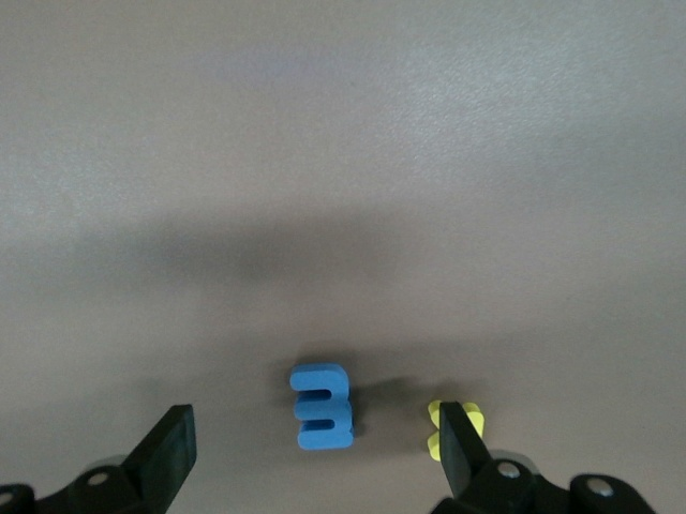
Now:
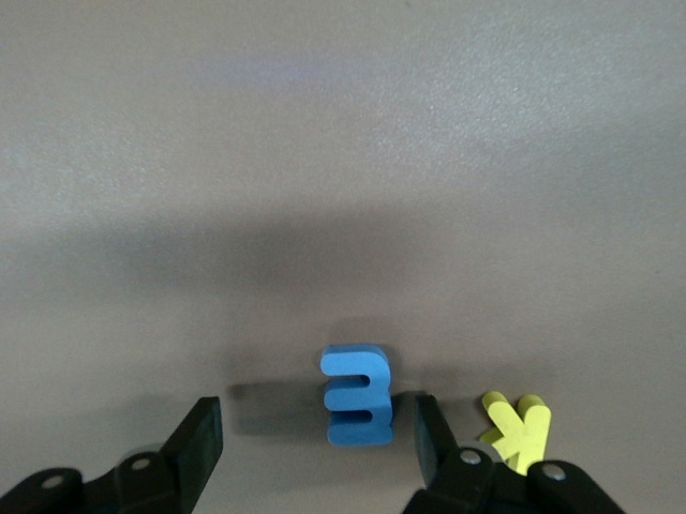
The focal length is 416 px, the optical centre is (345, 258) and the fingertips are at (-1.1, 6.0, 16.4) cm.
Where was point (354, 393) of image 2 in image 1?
[318, 405]
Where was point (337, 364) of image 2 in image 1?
[303, 381]
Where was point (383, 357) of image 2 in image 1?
[343, 374]
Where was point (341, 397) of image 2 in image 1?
[307, 409]
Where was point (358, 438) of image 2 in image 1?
[323, 442]
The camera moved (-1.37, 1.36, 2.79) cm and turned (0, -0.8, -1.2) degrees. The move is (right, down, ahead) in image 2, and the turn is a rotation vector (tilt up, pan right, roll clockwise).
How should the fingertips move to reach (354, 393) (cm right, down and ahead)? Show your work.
Same point in image 1: (318, 405)
Lens distortion: small
Corrected for the turn = (318, 405) rotated by (0, 0.8, 1.2) degrees = (321, 404)
Parallax in x = 321 - 354 = -33 px
Pixels from centre = 321 - 345 = -24 px
Depth = (focal length * move right - pixels from centre * move ahead) / parallax = (416 * (-1.37) - (-24) * 2.79) / (-33) = (-569.92 - (-66.96)) / (-33) = -502.96 / (-33) = 15.2 cm
Right of the camera = (x - centre x) * depth / focal length = (354 - 345) * 15.2 / 416 = 0.3 cm
Down from the camera = (y - centre y) * depth / focal length = (393 - 258) * 15.2 / 416 = 4.9 cm
Offset = (right, down, depth) - fingertips = (0.3, 4.9, 15.2) - (-1.1, 6.0, 16.4) = (1.4, -1.1, -1.2) cm
Would closing now pinch that exact spot? maybe
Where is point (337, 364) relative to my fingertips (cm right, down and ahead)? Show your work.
Same point in image 1: (303, 381)
Lens distortion: small
Corrected for the turn = (303, 381) rotated by (0, 0.8, 1.2) degrees = (306, 380)
Parallax in x = 306 - 337 = -31 px
Pixels from centre = 306 - 345 = -39 px
Depth = (focal length * move right - pixels from centre * move ahead) / parallax = (416 * (-1.37) - (-39) * 2.79) / (-31) = (-569.92 - (-108.81)) / (-31) = -461.11 / (-31) = 14.9 cm
Right of the camera = (x - centre x) * depth / focal length = (337 - 345) * 14.9 / 416 = -0.3 cm
Down from the camera = (y - centre y) * depth / focal length = (364 - 258) * 14.9 / 416 = 3.8 cm
Offset = (right, down, depth) - fingertips = (-0.3, 3.8, 14.9) - (-1.1, 6.0, 16.4) = (0.8, -2.2, -1.5) cm
Would closing now pinch that exact spot? no
